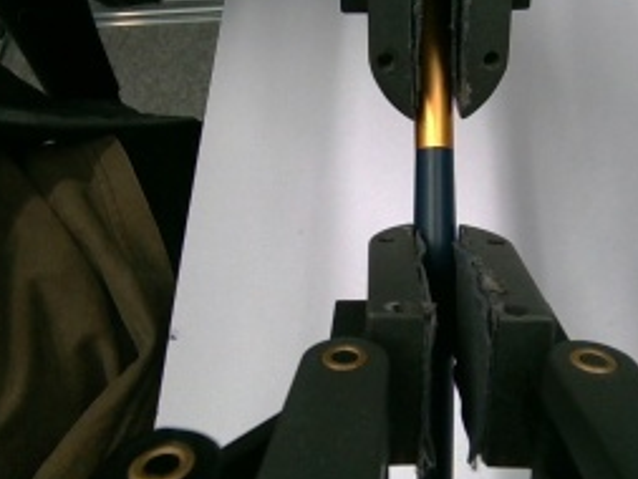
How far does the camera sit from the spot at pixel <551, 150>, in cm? 20.3
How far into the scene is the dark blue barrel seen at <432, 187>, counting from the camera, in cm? 8.7
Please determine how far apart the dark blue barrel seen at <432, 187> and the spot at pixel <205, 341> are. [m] 0.129
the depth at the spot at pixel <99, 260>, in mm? 306
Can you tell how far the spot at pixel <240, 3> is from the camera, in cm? 26.7
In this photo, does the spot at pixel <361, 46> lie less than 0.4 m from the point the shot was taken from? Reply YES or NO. YES.
